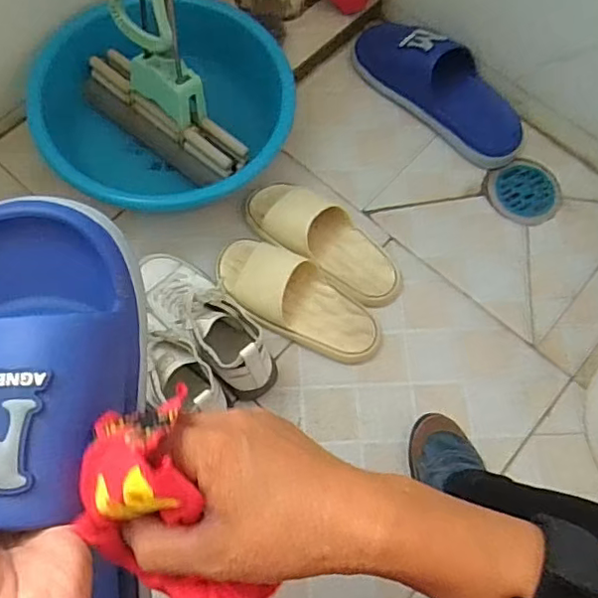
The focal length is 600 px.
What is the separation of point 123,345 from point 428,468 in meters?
0.477

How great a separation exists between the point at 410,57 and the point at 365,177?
0.638 ft

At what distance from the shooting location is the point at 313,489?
0.254 metres

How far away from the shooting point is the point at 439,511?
25.0cm

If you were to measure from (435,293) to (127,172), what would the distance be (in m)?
0.471

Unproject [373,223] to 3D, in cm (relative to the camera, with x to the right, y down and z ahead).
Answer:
(10.8, -11.1, 86.7)

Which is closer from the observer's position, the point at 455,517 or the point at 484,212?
the point at 455,517

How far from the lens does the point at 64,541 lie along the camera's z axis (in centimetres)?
24.7

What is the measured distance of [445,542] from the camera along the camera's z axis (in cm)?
24.1

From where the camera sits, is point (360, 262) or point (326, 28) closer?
point (360, 262)

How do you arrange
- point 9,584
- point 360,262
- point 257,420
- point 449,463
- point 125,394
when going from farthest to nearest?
point 360,262 > point 449,463 > point 125,394 > point 257,420 > point 9,584

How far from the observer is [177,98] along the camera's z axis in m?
0.773

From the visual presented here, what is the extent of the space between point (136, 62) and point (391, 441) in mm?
597

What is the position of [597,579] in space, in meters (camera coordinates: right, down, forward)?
(0.114, 0.107, 0.228)

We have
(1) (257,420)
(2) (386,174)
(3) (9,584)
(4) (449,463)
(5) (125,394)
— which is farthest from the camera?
(2) (386,174)

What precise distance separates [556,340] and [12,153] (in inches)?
32.55

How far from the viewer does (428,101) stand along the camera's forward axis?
0.912 meters

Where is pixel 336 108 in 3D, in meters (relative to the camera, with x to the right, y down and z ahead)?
(0.059, -0.299, 0.936)

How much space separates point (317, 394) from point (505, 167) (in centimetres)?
47.6

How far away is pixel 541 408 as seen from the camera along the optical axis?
0.764 metres

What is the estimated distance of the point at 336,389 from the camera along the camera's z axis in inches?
30.47

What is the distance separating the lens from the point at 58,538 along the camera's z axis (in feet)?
0.816

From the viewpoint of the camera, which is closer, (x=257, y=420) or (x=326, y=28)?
(x=257, y=420)
